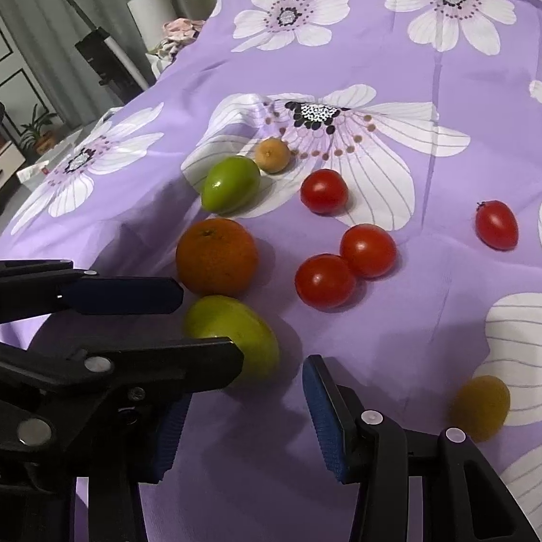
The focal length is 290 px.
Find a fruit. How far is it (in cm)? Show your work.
Pixel: (216, 254)
Edges: (176, 255), (258, 258)
Size in the image = √((258 - 176)² + (258 - 255)²) = 82 px
Physical size ≈ 4.1 cm
Depth = focal length × physical size / size in the image = 290 × 4.1 / 82 = 14.5 cm
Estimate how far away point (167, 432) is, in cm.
7.5
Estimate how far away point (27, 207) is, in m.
0.31
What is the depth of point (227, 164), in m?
0.18
